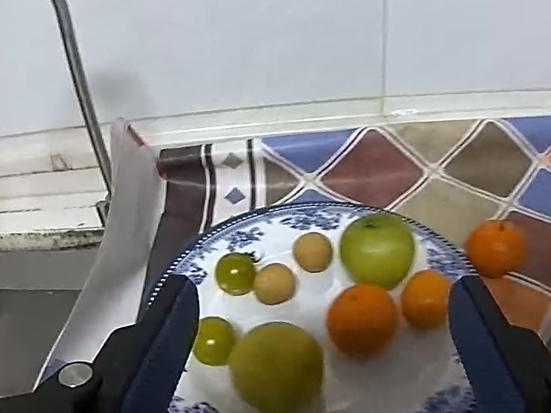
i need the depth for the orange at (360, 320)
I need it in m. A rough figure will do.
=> 0.25 metres
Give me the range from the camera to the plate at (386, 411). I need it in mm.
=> 224 millimetres
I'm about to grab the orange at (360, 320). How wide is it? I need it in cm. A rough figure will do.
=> 4 centimetres
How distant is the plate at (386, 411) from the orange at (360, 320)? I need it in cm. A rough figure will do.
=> 5 centimetres
